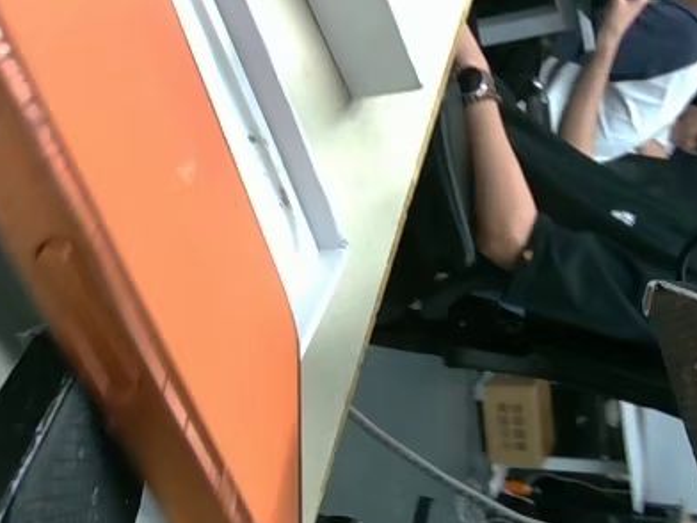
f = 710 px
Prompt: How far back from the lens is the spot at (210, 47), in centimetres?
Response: Its depth is about 19.0 centimetres.

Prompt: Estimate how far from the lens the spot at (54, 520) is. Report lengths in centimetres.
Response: I'd estimate 6.2 centimetres.

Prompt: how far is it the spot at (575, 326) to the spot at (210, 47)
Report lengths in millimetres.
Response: ~772 millimetres

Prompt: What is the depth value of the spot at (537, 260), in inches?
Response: Its depth is about 35.0 inches.

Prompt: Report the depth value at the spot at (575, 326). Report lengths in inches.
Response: I'd estimate 34.6 inches.

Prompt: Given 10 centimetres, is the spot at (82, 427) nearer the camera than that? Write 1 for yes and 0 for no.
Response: 1

